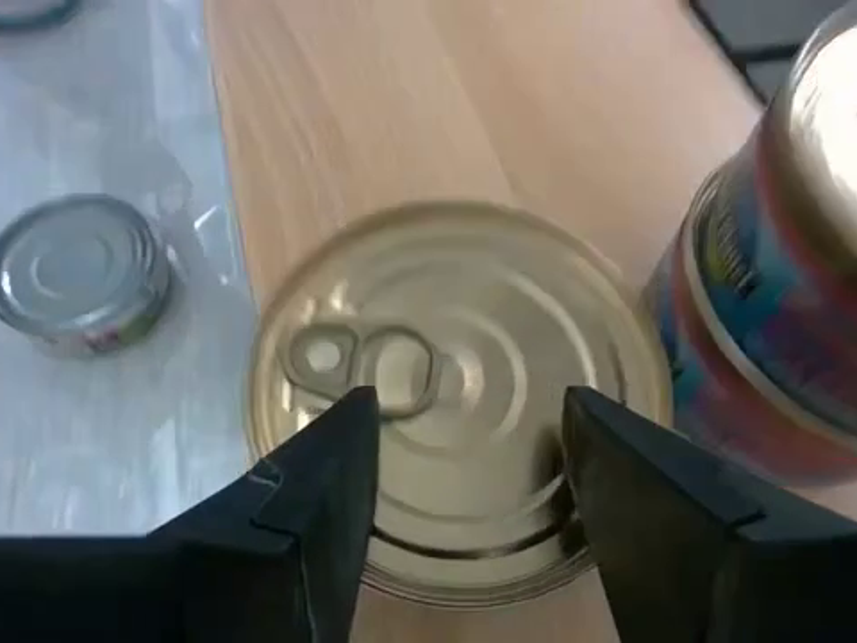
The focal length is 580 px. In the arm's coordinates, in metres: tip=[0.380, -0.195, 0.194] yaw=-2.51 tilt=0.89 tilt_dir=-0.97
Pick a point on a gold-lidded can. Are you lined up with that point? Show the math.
Gold-lidded can: pixel (450, 393)
Spot straight below the gripper: (480, 445)
Error right in the image: about -0.006 m
Error up in the image: about 0.011 m
Image right, in the arm's axes = (cos(yaw), sin(yaw)) = (cos(-2.51), sin(-2.51)) = (-0.807, -0.590)
Image up, in the arm's axes = (-sin(yaw), cos(yaw)) = (0.590, -0.807)
Move = error right * image right + error up * image up = -0.006 * (-0.807, -0.590) + 0.011 * (0.590, -0.807) = (0.011, -0.005) m
Target = tip + move = (0.380, -0.195) + (0.011, -0.005) = (0.391, -0.200) m
Length of the move = sqrt(0.011^2 + (-0.005)^2) = 0.012 m
Lined up (within 0.02 m)? 0.012 < 0.02, so yes
